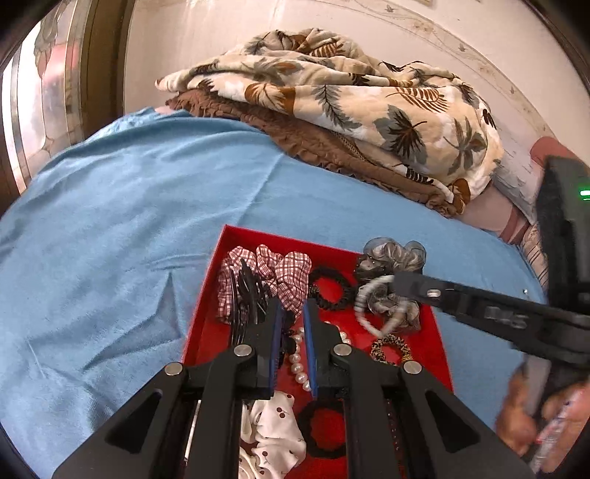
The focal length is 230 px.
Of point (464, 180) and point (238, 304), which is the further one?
point (464, 180)

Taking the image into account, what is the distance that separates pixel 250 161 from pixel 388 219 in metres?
0.28

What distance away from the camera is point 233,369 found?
0.07 metres

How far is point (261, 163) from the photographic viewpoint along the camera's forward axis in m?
0.41

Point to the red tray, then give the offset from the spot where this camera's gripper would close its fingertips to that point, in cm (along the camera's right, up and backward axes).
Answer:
(207, 324), offset (-7.4, -3.1, -4.6)

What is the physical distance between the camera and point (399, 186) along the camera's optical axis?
1.605 feet

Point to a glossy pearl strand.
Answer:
(296, 358)

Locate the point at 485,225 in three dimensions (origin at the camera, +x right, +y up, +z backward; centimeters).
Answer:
(63.3, 7.2, -54.8)

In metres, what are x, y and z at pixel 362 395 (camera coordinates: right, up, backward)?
(0.021, -0.045, -0.056)

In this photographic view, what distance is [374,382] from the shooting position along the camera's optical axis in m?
0.06

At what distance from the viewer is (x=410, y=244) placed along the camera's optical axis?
0.783 ft

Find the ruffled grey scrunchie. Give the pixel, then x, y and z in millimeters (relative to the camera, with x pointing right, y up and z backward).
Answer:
(391, 258), at (105, -12, -226)

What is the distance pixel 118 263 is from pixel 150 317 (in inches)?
3.12

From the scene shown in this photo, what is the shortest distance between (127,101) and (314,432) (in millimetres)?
1212

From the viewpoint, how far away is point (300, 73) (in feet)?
1.35

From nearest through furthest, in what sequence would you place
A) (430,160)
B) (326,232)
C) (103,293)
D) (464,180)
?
1. (103,293)
2. (326,232)
3. (430,160)
4. (464,180)

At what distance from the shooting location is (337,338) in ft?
0.29

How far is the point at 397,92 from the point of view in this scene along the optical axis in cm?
39.5

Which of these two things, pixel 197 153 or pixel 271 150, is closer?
pixel 197 153

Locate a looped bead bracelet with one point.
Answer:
(372, 310)

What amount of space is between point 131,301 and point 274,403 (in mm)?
155
